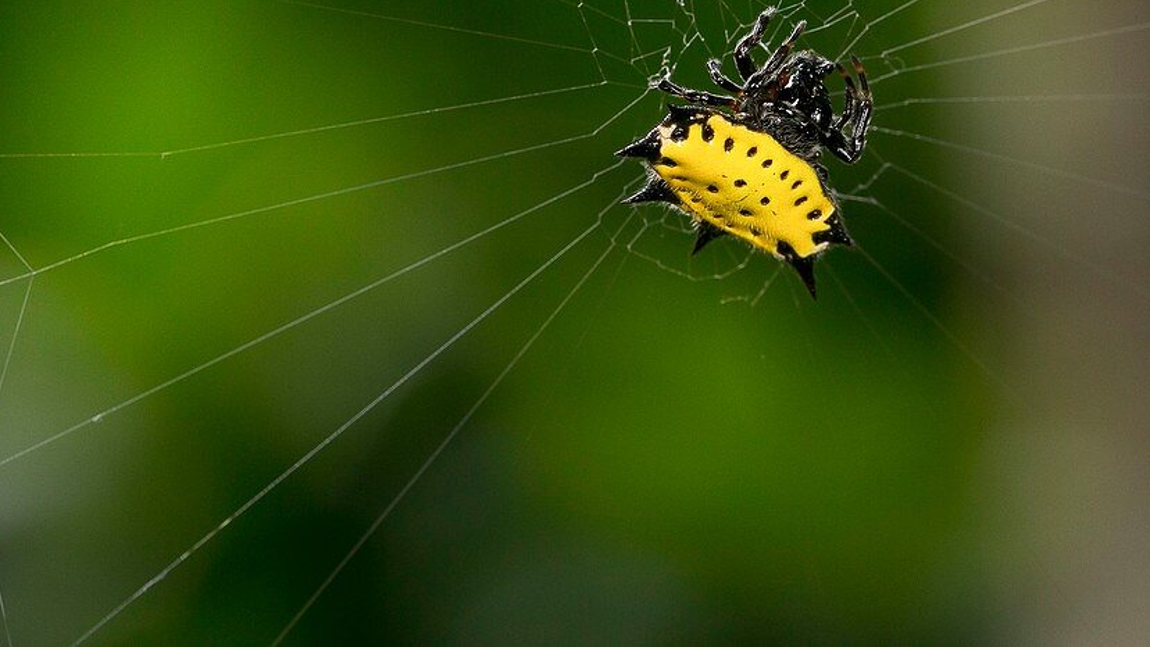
[request] The black and yellow spider located at column 759, row 149: less than 0.1m from camera? True or false?
[reply] true
[request] The spot at pixel column 549, row 450: less than 0.04m from camera? True or false?
[reply] false
[request] The spot at pixel column 260, row 224: less than 0.04m from camera? True or false?
[reply] false
[request] The spot at pixel column 1067, row 472: less than 0.06m from camera? True or false?
[reply] false
[request] The spot at pixel column 153, row 208: less than 0.1m from camera? True or false?
[reply] true
[request] How far are the spot at pixel column 1067, row 472 and the black and yellow spider located at column 759, row 149 from each other in m?
[reply] 0.034
[request] Report the point-to-point distance between the spot at pixel column 549, row 450 and the spot at pixel column 260, row 224. Answer in m.
[reply] 0.018
